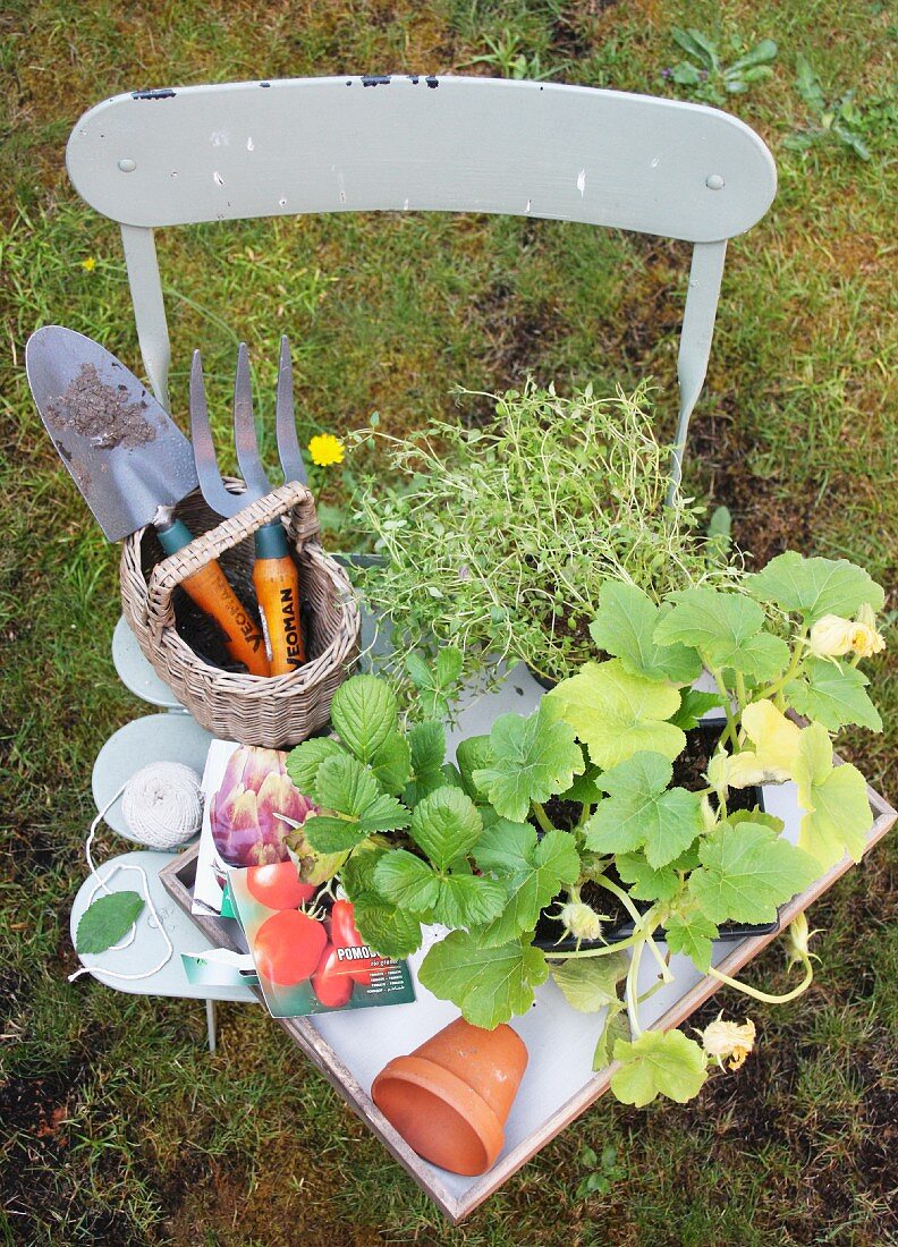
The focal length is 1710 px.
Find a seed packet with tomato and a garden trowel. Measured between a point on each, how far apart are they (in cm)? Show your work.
Seed packet with tomato: pixel (311, 947), depth ~ 101.6 cm
Garden trowel: pixel (129, 464), depth ~ 108.4 cm
Offset across the image ~ 31.7 cm
Depth offset = 108.4 - 101.6 = 6.8 cm
Total distance = sqrt(offset across the image**2 + depth offset**2) = sqrt(31.7**2 + 6.8**2) = 32.4 cm
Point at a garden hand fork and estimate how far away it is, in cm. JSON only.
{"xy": [257, 486], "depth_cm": 108.8}
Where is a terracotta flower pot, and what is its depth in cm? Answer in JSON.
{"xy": [454, 1095], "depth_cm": 96.1}
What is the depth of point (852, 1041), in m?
1.43
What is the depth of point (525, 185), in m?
1.11
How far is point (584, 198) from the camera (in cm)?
111.3
